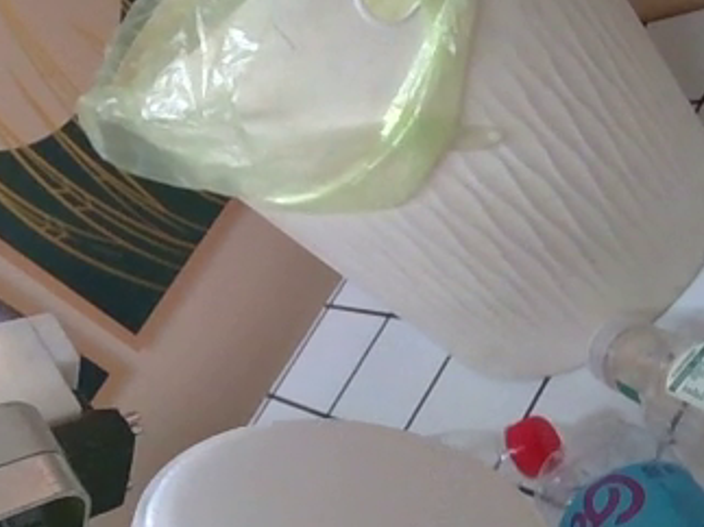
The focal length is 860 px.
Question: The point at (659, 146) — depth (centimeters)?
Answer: ~47.5 centimeters

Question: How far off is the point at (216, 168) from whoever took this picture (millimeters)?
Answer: ~423 millimeters

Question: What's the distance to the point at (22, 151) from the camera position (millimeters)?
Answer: ~744 millimeters

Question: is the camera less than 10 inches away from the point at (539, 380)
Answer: no

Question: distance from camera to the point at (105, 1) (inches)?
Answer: ~30.8 inches

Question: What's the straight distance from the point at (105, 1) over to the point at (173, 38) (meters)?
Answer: ~0.449 meters

